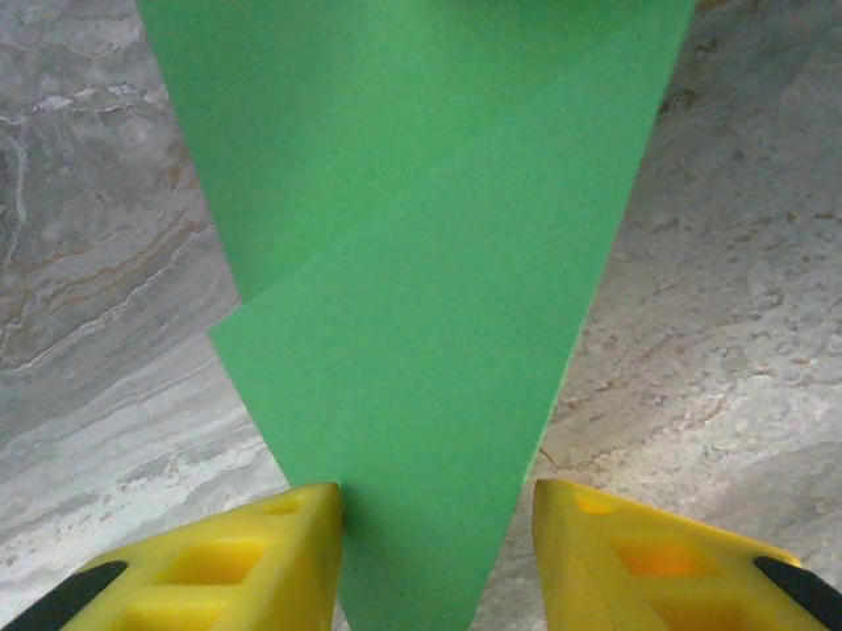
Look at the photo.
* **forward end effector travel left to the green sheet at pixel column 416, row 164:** 4cm
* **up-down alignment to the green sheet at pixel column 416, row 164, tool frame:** 5cm up
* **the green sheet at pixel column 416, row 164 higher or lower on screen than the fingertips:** higher
